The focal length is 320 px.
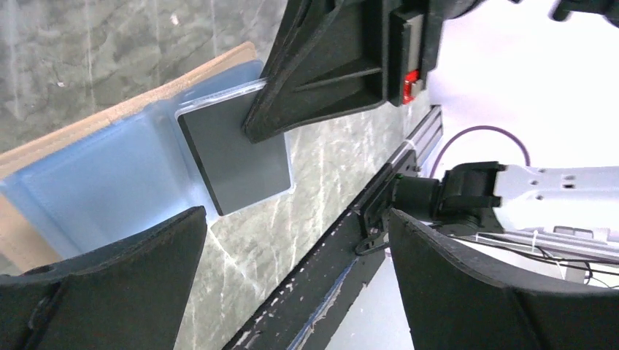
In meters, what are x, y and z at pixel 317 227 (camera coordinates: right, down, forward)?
(0.009, 0.053, 0.329)

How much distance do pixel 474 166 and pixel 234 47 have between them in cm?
32.4

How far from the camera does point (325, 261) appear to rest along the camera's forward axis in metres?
0.347

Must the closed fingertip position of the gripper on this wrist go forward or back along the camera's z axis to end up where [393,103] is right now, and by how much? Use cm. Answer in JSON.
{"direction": "forward", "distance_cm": 2.5}

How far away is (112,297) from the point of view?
79 mm

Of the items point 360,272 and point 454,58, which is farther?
point 454,58

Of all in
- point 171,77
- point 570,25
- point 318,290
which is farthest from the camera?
point 570,25

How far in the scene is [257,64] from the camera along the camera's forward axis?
16.7 cm

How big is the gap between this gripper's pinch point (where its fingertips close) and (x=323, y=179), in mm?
182

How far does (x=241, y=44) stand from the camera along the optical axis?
0.230 meters

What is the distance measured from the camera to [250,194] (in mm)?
208

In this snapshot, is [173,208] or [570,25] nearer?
[173,208]

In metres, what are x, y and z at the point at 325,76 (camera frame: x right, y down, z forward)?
(0.009, -0.051, 0.162)

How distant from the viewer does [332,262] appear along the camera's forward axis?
35.9 centimetres

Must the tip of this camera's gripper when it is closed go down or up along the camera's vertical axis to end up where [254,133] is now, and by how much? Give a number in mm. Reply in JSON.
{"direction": "up", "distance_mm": 41}

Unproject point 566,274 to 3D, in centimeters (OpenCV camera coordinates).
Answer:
(55.0, 20.9, 66.5)

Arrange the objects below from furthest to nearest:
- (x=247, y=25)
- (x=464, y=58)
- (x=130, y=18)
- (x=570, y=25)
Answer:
(x=464, y=58) > (x=570, y=25) > (x=247, y=25) > (x=130, y=18)

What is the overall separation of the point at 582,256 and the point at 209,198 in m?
0.745

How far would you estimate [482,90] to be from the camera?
59.8cm

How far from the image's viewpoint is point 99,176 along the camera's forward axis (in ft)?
0.456

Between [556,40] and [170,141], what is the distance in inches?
24.12

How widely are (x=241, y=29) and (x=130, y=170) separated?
137 millimetres

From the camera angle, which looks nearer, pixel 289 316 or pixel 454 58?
pixel 289 316

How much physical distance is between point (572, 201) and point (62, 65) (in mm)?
425

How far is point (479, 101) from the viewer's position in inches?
24.03

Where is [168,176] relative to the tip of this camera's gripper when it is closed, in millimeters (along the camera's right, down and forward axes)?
(-68, -18, 16)

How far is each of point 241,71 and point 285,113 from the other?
0.101 feet
